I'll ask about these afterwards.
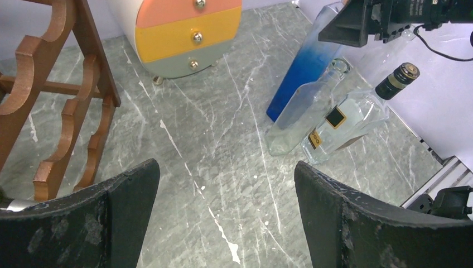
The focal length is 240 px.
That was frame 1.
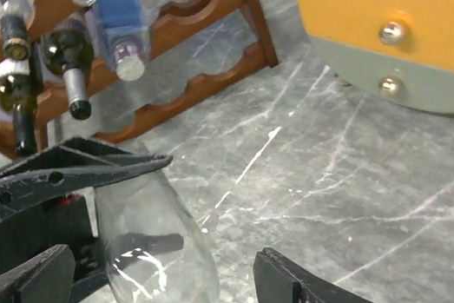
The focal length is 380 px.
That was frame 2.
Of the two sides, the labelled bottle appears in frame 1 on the right.
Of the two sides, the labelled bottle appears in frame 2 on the left.
